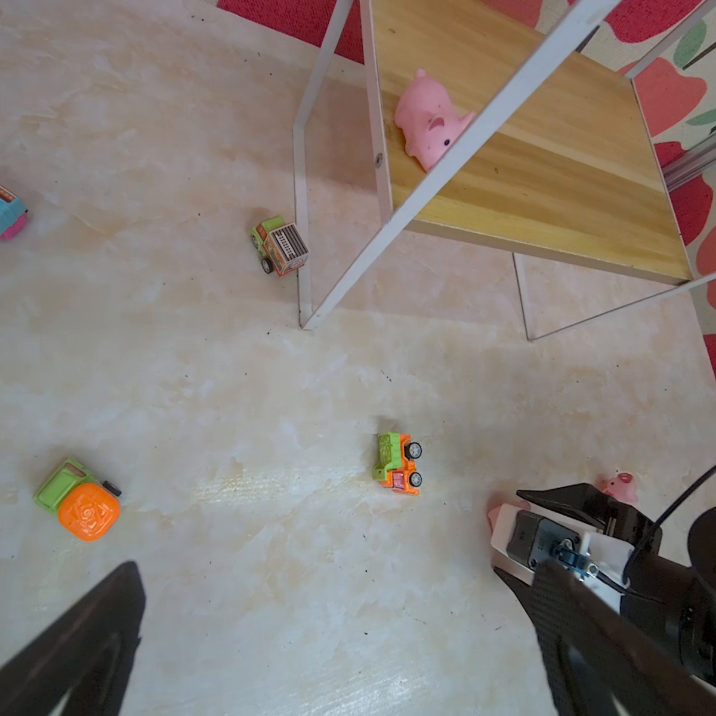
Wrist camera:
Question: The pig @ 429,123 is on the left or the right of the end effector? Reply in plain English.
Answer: To reach the pig @ 429,123, the hand has to go right.

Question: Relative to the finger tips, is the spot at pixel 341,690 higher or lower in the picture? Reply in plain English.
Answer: The spot at pixel 341,690 is lower in the picture.

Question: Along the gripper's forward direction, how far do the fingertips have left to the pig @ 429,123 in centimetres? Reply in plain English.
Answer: To be level with the pig @ 429,123, the gripper must still advance 17.6 centimeters.

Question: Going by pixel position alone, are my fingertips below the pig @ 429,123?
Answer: Yes.

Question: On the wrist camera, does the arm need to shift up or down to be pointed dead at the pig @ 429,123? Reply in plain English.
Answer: For the fingers to point right at the pig @ 429,123, the wrist-cam view says move up.

